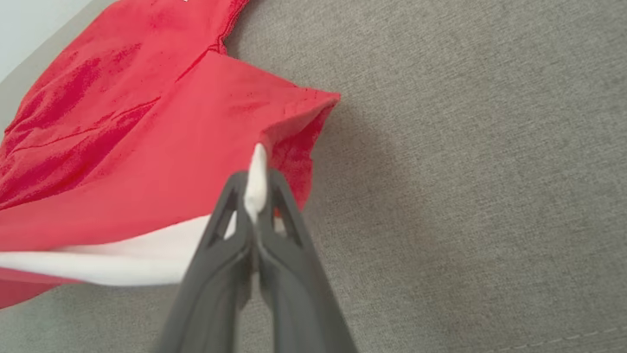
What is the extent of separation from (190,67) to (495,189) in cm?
21.6

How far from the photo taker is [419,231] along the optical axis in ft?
0.644

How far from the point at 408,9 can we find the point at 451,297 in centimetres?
15.3

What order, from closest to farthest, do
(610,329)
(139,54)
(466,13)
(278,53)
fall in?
(610,329) → (466,13) → (278,53) → (139,54)

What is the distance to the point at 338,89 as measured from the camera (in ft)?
0.796

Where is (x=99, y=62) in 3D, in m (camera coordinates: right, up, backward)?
(-0.182, 0.098, -0.346)

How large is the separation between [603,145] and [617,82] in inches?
1.11

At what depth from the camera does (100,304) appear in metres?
0.309

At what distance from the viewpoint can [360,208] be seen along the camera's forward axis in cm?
21.2

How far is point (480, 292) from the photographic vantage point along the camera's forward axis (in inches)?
6.98

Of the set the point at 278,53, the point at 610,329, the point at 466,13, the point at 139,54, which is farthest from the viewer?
the point at 139,54

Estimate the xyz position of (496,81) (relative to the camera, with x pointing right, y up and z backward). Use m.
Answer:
(0.084, 0.044, -0.203)

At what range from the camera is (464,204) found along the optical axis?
19.1cm

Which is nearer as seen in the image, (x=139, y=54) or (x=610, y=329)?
(x=610, y=329)

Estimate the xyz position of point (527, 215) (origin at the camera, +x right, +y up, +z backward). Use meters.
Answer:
(0.085, -0.015, -0.179)

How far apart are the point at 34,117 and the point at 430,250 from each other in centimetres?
34.4

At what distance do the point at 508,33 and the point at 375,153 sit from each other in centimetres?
8.3

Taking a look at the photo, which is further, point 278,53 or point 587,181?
point 278,53

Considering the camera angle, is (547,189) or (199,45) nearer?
(547,189)

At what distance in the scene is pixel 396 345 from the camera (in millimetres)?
186

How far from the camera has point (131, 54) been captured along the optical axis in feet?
1.123

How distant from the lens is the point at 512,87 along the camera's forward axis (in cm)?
20.0
